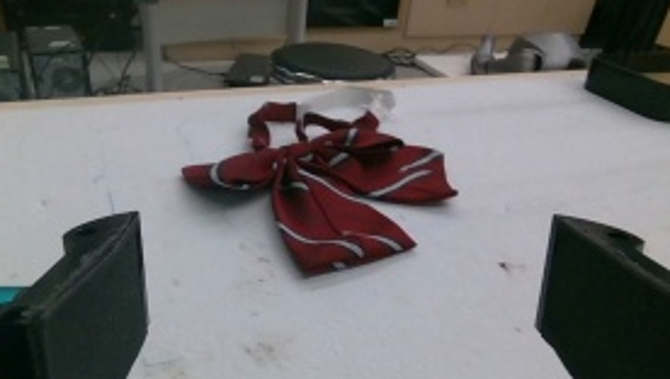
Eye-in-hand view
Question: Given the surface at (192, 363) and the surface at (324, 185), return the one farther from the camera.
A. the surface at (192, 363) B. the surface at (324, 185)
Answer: B. the surface at (324, 185)

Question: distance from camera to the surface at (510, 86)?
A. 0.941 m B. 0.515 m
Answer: B. 0.515 m

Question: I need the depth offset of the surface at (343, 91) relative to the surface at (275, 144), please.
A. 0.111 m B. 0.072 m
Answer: B. 0.072 m

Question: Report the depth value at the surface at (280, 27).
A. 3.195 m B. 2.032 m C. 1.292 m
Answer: B. 2.032 m

